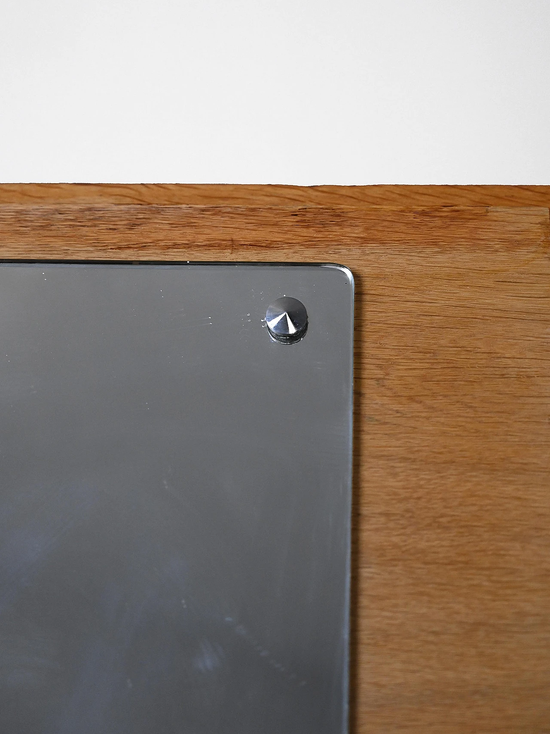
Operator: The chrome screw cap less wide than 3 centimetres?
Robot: yes
